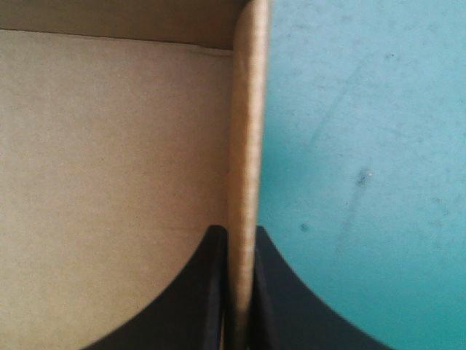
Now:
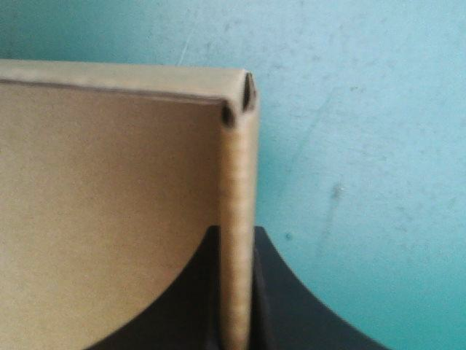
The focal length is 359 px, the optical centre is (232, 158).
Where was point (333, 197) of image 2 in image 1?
[358, 183]
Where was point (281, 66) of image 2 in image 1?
[305, 27]
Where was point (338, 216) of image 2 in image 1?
[362, 205]
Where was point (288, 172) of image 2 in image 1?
[307, 152]
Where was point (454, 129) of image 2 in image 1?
out of view
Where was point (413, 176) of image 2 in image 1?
[453, 163]
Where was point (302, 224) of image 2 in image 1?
[321, 213]
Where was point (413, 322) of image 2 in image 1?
[443, 331]
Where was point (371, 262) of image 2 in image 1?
[398, 261]
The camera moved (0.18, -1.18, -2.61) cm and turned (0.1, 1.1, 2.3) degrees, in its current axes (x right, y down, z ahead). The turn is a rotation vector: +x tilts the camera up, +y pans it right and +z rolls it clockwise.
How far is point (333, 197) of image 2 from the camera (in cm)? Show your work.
Same point in image 1: (358, 183)
Lens distortion: small
With the camera's turn undone = (358, 183) rotated by (-0.1, -1.1, -2.3) degrees = (351, 179)
Parallax in x = 351 - 333 = 18 px
Pixels from centre = 351 - 232 = 119 px
Depth = (focal length × move right - pixels from centre × move ahead) / parallax = (359 × 0.18 - 119 × (-2.61)) / 18 = (64.62 - (-310.59)) / 18 = 375.21 / 18 = 20.8 cm
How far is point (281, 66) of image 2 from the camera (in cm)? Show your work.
Same point in image 1: (305, 27)
Lens distortion: small
With the camera's turn undone = (305, 27) rotated by (-0.1, -1.1, -2.3) degrees = (293, 26)
Parallax in y = 26 - 66 = -40 px
Pixels from centre = 26 - 158 = -132 px
Depth = (focal length × move down - pixels from centre × move ahead) / parallax = (359 × (-1.18) - (-132) × (-2.61)) / (-40) = (-423.62 - 344.52) / (-40) = -768.14 / (-40) = 19.2 cm
